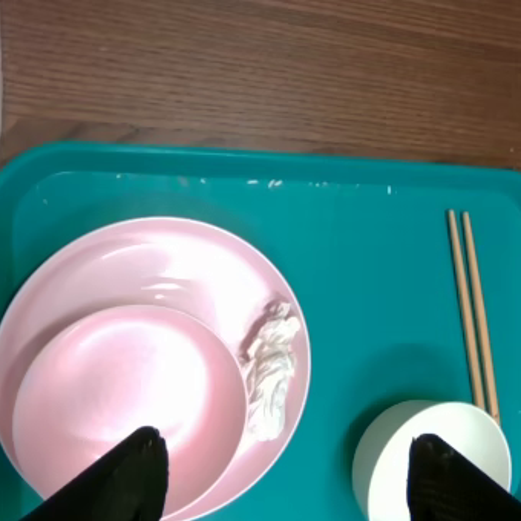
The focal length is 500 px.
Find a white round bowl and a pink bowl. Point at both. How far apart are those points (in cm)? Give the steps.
White round bowl: at (452, 420), depth ≈ 34.2 cm
Pink bowl: at (137, 368), depth ≈ 30.2 cm
Gap in the image plane ≈ 20.9 cm
Depth gap = 34.2 - 30.2 = 4.0 cm
Straight-line distance = √(gap in the image plane² + depth gap²) = √(20.9² + 4.0²) = 21.3 cm
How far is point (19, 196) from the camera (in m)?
0.278
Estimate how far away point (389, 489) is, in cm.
32.5
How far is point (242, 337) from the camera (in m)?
0.322
